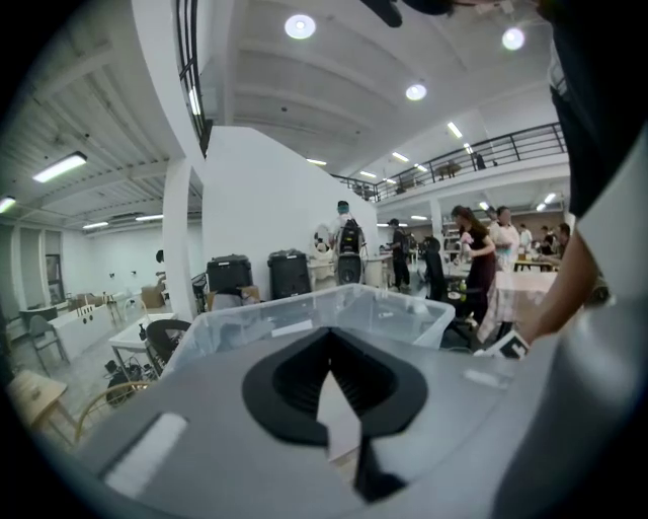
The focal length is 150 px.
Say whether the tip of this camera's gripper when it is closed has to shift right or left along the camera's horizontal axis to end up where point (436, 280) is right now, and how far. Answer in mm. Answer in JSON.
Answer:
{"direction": "right", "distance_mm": 1078}

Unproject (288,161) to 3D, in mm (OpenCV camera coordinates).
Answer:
(-772, -1890, 2828)

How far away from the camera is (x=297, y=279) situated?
2112mm

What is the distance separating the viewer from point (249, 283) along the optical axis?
1938 millimetres

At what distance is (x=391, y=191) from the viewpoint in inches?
238.47

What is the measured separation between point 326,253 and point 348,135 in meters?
5.718

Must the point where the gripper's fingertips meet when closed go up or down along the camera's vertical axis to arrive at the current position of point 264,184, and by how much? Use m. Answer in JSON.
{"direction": "up", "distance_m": 1.331}

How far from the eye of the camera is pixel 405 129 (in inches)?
189.50

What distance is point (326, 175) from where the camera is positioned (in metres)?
3.280

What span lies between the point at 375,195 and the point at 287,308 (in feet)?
22.668

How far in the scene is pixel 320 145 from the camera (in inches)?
244.67

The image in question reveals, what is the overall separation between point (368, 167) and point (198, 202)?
833.6 centimetres

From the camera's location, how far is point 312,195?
309.1 centimetres

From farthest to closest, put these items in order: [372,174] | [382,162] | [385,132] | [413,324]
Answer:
[372,174] > [382,162] > [385,132] > [413,324]

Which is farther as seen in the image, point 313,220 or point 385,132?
point 385,132

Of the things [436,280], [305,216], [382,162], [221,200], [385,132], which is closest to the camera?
[436,280]

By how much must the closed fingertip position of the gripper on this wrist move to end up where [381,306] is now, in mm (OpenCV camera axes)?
(197, 143, 418)

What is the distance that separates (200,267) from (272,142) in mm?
4121

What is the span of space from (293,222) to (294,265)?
1102 millimetres

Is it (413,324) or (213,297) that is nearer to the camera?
(413,324)

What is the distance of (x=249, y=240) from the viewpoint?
8.121 ft

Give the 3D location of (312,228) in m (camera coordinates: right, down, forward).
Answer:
(-0.270, -0.510, 3.085)

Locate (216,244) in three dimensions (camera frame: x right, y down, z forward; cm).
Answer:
(-180.3, -14.3, 220.8)

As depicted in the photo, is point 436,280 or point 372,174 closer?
point 436,280

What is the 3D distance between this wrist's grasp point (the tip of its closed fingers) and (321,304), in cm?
49.3

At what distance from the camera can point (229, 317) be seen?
1.371ft

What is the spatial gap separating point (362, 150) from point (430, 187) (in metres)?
4.203
